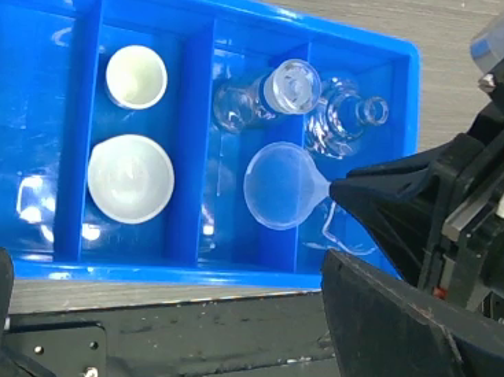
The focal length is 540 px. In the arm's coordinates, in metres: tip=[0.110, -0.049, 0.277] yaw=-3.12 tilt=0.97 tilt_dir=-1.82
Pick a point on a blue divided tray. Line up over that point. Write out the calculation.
Blue divided tray: at (40, 14)
Spot straight below the gripper: (37, 234)
Error right in the image ≈ 0.000 m
Error up in the image ≈ 0.163 m
Image right, in the arm's axes = (cos(yaw), sin(yaw)) = (cos(-3.12), sin(-3.12)) = (-1.000, -0.022)
Image up, in the arm's axes = (-sin(yaw), cos(yaw)) = (0.022, -1.000)
Move = error right × image right + error up × image up = 0.000 × (-1.000, -0.022) + 0.163 × (0.022, -1.000) = (0.004, -0.163) m
Goal = tip + move = (0.110, -0.049) + (0.004, -0.163) = (0.114, -0.212) m
Length of the move = √(0.004² + (-0.163)²) = 0.163 m
Lined up to begin with (within 0.02 m)? 0.163 ≥ 0.02, so no
